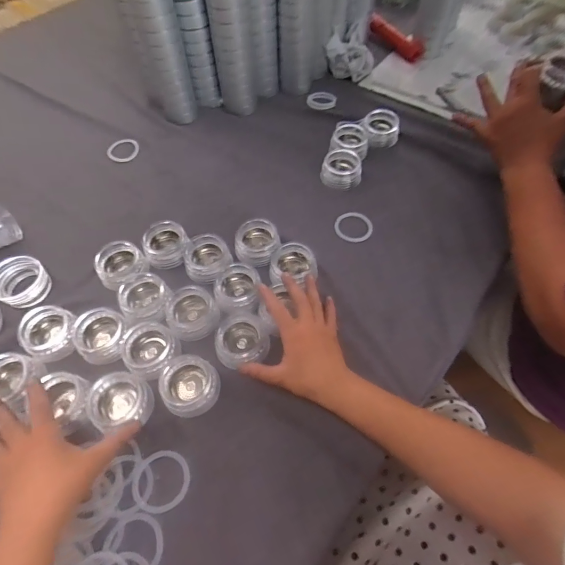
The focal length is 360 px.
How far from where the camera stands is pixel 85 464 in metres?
0.331

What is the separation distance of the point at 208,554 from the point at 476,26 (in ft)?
3.893

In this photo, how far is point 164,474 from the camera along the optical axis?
376 millimetres

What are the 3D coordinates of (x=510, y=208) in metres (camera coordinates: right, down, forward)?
(0.308, -0.100, 0.492)

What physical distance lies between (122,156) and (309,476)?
1.913 feet

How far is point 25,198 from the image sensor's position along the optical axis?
57.6 cm

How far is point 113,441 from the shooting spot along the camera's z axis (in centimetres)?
35.8

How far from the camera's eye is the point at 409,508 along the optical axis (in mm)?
472

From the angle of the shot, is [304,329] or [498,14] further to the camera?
[498,14]

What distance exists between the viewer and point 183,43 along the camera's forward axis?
59.6cm

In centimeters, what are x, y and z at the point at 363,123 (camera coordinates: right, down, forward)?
(14.2, -27.7, 63.7)

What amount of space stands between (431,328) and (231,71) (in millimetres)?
530

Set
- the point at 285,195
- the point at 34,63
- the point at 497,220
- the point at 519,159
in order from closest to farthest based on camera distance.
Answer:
the point at 519,159 < the point at 497,220 < the point at 285,195 < the point at 34,63

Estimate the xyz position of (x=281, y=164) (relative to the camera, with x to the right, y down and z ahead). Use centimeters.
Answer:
(-0.2, -19.7, 61.1)

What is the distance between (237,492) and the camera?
1.200 ft

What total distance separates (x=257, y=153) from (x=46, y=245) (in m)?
0.365

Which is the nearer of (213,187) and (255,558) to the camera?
(255,558)

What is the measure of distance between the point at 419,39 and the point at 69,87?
2.747 ft

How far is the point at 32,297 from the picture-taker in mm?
487

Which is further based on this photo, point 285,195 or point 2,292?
point 285,195

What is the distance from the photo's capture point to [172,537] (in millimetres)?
349

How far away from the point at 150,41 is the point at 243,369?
20.73 inches

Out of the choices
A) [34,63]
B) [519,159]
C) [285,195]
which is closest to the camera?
[519,159]
